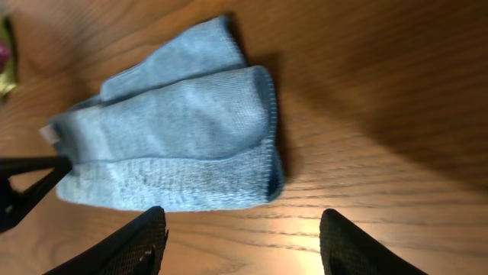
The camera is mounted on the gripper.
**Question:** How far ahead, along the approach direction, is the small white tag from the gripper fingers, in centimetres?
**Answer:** 19.3 centimetres

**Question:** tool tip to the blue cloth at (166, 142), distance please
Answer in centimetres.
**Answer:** 12.1 centimetres

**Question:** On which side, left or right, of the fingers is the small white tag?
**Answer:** left

